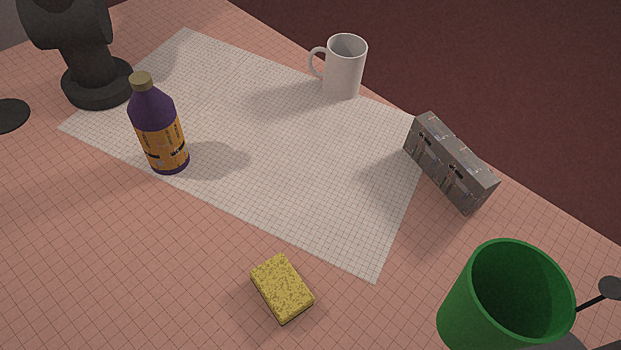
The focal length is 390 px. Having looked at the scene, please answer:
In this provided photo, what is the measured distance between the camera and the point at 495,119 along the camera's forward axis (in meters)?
1.836

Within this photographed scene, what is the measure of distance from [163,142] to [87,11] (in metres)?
0.247

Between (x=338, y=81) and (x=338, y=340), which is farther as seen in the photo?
(x=338, y=81)

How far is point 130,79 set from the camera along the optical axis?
1.815 ft

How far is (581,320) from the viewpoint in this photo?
0.582 meters

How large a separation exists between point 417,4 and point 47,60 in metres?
2.134

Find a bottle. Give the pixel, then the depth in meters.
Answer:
(157, 126), 0.591 meters

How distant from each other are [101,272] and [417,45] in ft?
6.548

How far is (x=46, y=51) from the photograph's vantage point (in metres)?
0.862

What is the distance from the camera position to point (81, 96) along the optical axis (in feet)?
2.427

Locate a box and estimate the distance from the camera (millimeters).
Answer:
(449, 164), 658 millimeters

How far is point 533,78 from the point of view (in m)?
2.038

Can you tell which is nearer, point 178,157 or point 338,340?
point 338,340

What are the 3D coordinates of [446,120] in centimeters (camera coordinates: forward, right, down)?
(180.9, 63.8, -25.2)

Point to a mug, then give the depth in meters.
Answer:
[341,68], 0.763 meters

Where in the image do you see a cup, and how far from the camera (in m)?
(509, 298), 0.326 m

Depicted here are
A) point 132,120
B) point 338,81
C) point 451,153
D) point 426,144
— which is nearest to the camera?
point 132,120

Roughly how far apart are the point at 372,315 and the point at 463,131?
141.4 cm

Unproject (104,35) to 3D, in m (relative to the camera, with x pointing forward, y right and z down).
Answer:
(0.669, -0.350, -0.237)

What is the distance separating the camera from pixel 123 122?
0.754m

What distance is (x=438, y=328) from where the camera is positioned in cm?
34.3
